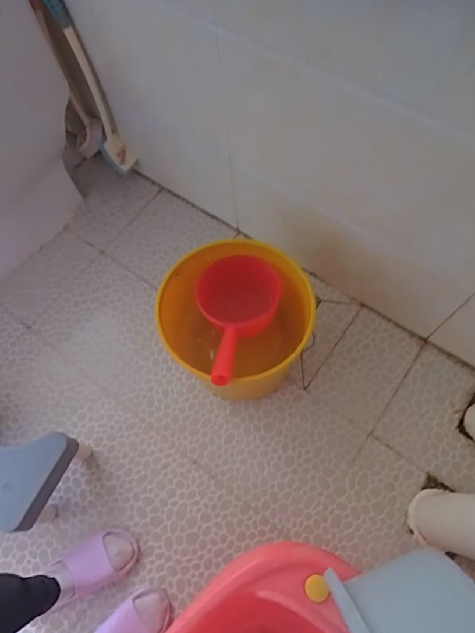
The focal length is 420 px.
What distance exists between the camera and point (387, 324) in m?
1.140

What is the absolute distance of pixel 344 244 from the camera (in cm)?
106.1

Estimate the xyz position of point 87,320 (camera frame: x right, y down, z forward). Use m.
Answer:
(-0.435, 0.011, 1.203)

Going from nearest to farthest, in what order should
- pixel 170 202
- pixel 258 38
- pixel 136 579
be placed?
pixel 258 38, pixel 136 579, pixel 170 202

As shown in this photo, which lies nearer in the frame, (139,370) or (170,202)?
(139,370)

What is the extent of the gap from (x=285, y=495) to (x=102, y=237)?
3.145 feet

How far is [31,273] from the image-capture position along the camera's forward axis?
128.0 cm

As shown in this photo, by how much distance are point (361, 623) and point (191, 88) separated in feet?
3.655

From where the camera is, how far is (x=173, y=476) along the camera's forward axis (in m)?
1.013

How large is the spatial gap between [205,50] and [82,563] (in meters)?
1.168

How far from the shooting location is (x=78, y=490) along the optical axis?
1022 mm

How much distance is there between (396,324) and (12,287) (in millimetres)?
1129

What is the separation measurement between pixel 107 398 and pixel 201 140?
0.782 meters

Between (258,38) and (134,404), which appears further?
(134,404)

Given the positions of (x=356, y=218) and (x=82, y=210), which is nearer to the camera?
(x=356, y=218)

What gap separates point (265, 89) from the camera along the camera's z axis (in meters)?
0.986

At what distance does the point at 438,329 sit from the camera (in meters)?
1.037

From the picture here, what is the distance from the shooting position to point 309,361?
3.665 feet

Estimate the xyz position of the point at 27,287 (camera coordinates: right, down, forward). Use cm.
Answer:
(-63.4, -8.9, 125.2)

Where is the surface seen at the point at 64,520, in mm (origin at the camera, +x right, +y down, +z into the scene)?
(-412, 487, 992)

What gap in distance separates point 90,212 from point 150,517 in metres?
0.932

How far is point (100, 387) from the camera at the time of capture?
3.687ft

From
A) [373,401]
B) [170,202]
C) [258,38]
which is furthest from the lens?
[170,202]
